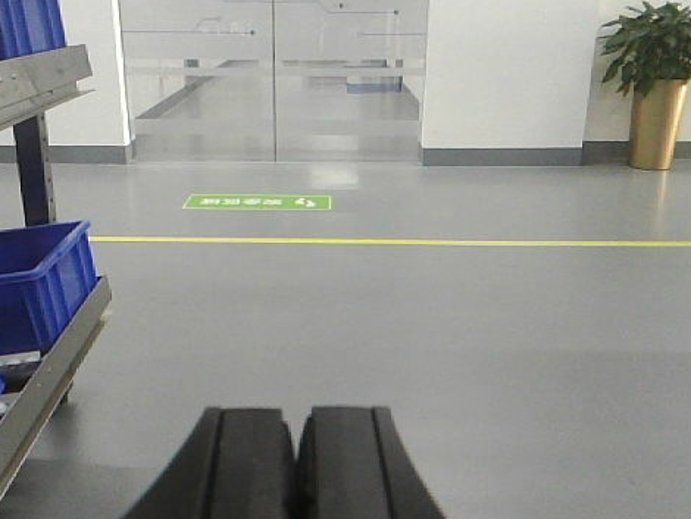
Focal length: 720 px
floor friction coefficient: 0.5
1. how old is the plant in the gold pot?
Can't tell the plant's age from a photo.
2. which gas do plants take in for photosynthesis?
Carbon dioxide
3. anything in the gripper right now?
No, nothing
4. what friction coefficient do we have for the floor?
The floor's friction coefficient is given as 0.5.
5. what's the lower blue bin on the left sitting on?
A metal rack shelf
6. Distance from camera to the rack at (21,412): does it exceed 1.5 m? True or false?
False
